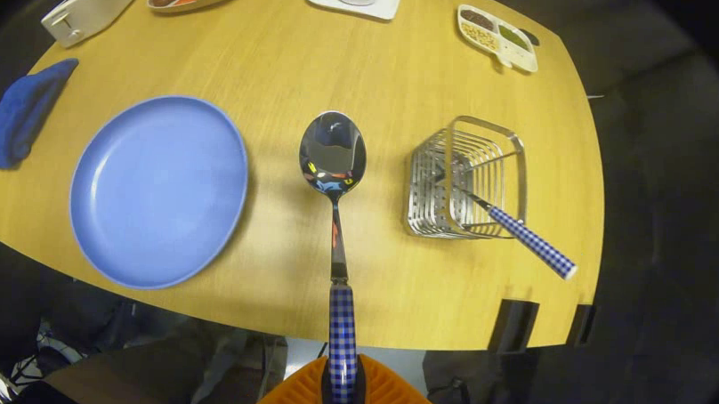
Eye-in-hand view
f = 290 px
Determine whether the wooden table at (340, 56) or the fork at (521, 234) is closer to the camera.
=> The fork is in front.
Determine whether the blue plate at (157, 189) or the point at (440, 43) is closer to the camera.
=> The blue plate at (157, 189) is in front.
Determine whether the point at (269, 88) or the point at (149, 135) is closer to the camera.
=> The point at (149, 135) is in front.
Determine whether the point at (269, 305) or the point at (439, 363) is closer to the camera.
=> The point at (269, 305) is in front.
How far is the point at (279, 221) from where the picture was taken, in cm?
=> It's roughly 27.5cm from the lens.
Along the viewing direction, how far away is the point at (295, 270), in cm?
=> I'd say 27.0cm.
